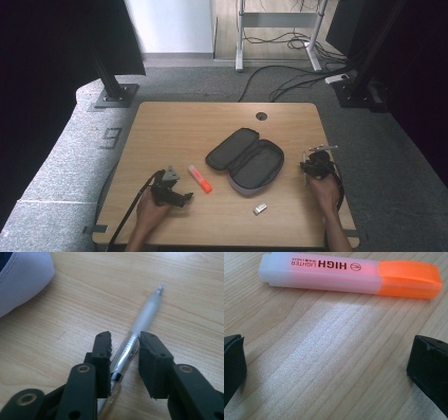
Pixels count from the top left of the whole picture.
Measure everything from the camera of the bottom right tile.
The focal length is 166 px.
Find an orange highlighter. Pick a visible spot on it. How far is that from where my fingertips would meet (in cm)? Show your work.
Where the fingertips would meet: pixel (331, 353), depth ≈ 11.2 cm
Orange highlighter: pixel (350, 275), depth ≈ 10.5 cm
Ahead = object depth - fingertip depth = 10.5 - 11.2 = -0.7 cm
Right of the fingertips ≈ 1.2 cm
Down from the fingertips ≈ -5.0 cm
Distance = √(ahead² + right² + down²) = √((-0.7)² + 1.2² + (-5.0)²) = 5.2 cm
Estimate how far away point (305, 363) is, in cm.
9.6
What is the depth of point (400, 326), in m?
0.107
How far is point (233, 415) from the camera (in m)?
0.084
